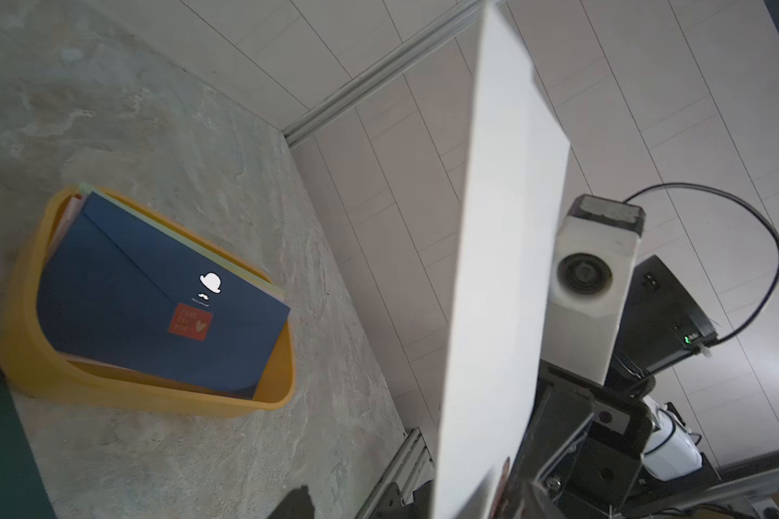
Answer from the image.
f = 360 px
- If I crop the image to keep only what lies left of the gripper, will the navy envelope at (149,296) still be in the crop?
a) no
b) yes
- b)
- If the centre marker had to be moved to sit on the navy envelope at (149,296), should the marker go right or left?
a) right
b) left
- b)
